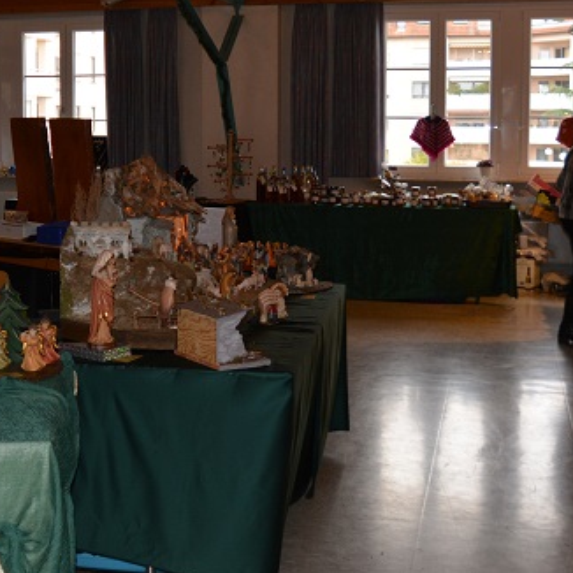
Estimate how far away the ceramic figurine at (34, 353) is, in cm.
312.0
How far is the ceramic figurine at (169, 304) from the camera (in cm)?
355.0
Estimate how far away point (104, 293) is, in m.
3.40
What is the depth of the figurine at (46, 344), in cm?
318.0
